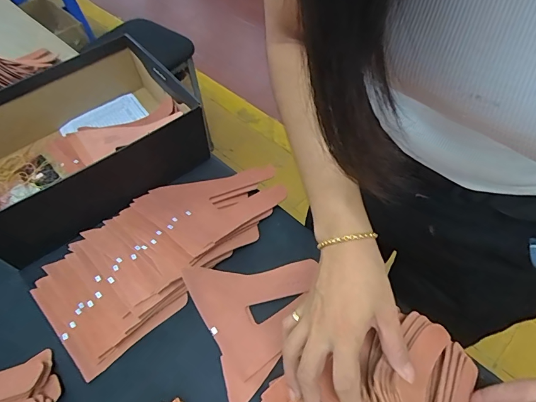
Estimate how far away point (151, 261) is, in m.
0.512
